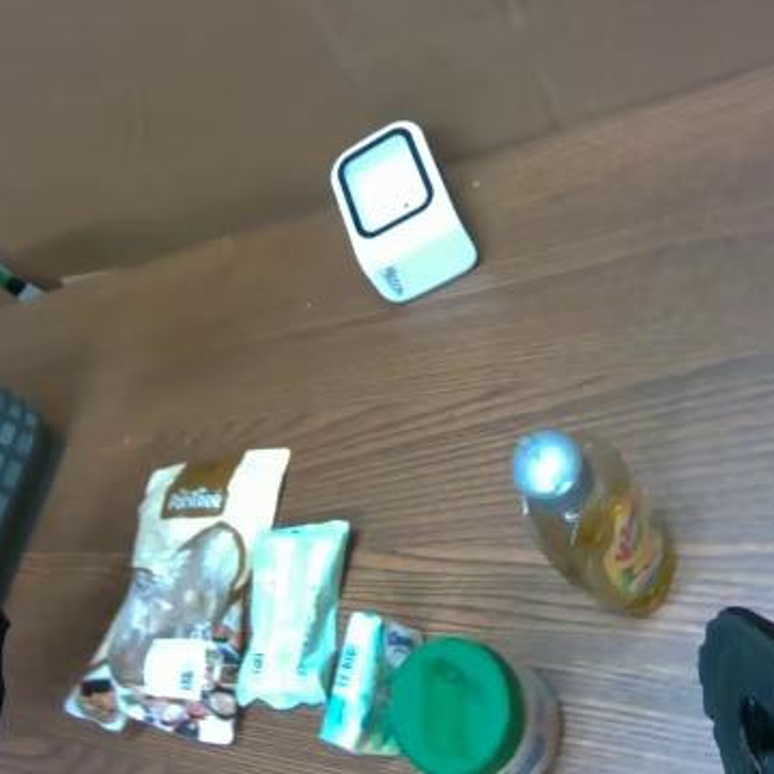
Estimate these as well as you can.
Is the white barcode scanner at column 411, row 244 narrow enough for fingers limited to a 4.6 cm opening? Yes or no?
no
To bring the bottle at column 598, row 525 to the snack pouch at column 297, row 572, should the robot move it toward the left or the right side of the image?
left
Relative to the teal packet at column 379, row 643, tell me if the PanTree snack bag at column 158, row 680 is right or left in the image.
left
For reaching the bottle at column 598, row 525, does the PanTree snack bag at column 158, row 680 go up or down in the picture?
up
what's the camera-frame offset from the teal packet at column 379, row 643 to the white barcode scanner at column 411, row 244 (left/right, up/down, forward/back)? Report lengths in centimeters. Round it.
right: 3, up: 27, forward: 15
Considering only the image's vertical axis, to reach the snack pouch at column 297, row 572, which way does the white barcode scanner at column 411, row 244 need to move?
down
